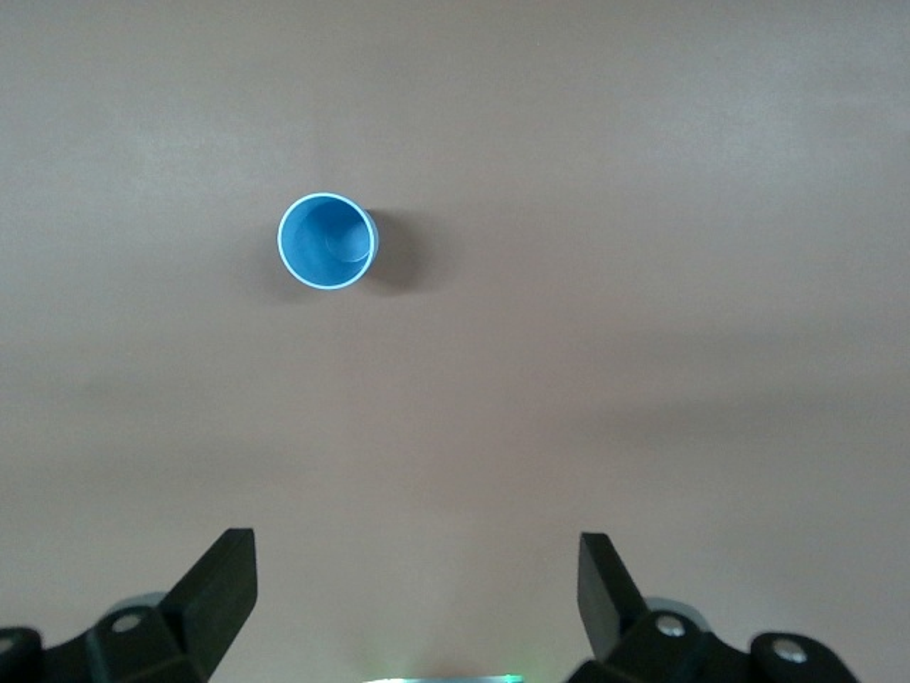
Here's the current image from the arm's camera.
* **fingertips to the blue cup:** 44 cm.
